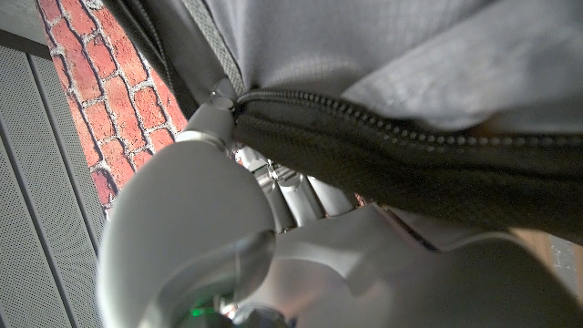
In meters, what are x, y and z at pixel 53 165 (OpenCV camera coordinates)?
(-1.207, -0.018, 1.047)

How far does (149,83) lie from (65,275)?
3.714 feet

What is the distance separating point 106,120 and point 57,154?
3.008 ft

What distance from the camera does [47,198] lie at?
3.283 feet

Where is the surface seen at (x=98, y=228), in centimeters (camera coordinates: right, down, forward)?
(-109.9, 31.7, 118.4)

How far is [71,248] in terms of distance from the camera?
1.051 m

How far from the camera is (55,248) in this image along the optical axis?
992mm

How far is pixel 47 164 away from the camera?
40.34 inches

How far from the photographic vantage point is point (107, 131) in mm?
533

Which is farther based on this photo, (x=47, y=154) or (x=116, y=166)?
(x=47, y=154)

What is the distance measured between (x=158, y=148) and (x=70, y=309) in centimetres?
109.7

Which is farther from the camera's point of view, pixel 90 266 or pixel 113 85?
pixel 90 266

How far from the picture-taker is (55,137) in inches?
42.37

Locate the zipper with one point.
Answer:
[383,128]

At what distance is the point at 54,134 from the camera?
107.5 centimetres

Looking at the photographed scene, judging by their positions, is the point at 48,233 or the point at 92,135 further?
the point at 48,233

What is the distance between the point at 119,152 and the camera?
53.8 cm

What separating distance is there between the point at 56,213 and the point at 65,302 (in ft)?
1.305
